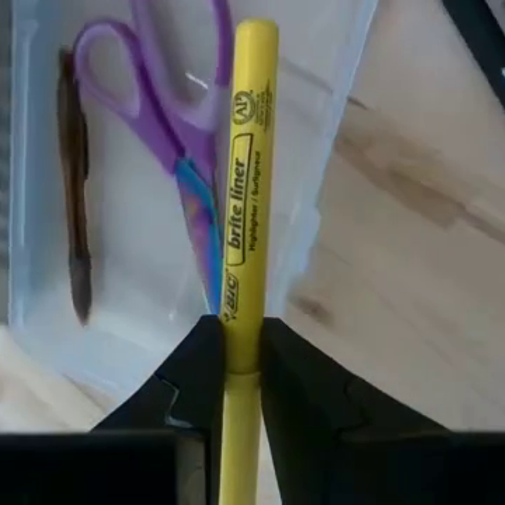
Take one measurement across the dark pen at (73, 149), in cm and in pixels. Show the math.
Real span ≈ 13.9 cm
Endpoints: (68, 49), (84, 322)
Span in pixels = √((84 − 68)² + (322 − 49)²) = 273 px
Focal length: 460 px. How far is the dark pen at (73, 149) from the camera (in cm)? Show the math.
Distance from the camera = focal length × real span ÷ span in pixels = 460 × 13.9 ÷ 273 = 23.4 cm
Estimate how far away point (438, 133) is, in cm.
15.9
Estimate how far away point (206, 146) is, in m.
0.183
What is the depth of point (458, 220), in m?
0.165
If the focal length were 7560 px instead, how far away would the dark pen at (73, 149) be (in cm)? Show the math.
Distance from the camera = focal length × real span ÷ span in pixels = 7560 × 13.9 ÷ 273 = 384.9 cm
